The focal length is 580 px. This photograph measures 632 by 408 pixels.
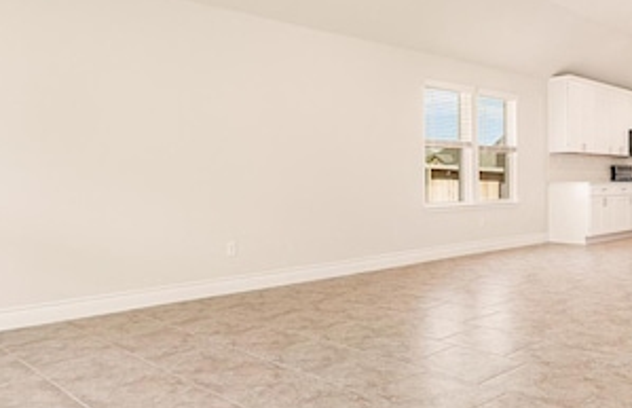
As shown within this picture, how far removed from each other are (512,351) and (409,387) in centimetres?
86

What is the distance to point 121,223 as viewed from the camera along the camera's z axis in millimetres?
4959

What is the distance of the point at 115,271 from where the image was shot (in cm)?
495

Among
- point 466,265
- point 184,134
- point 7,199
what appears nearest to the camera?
point 7,199

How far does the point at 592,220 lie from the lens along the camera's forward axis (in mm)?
8742

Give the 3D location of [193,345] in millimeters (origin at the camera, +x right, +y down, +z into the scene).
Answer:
(-761, 905, 3857)

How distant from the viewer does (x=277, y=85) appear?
5879 millimetres

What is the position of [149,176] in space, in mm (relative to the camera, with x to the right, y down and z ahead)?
(-1380, -241, 5093)

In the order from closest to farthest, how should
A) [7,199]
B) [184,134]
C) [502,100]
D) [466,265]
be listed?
[7,199] → [184,134] → [466,265] → [502,100]

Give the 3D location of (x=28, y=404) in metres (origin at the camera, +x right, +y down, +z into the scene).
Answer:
(-1.35, 0.95, 2.97)

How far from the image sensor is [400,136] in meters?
6.97

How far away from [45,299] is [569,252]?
21.2 ft

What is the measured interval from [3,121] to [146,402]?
102 inches

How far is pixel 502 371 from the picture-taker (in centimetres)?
305

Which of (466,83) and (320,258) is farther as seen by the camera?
(466,83)

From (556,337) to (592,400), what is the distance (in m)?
1.09

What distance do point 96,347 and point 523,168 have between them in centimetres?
678

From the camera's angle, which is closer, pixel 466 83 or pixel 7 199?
pixel 7 199

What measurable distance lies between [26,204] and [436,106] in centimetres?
498

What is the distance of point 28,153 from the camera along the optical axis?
4514 mm

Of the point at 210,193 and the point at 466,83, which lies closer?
the point at 210,193

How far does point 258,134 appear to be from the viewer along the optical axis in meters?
5.75

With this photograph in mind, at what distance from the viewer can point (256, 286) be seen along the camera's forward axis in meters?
5.73
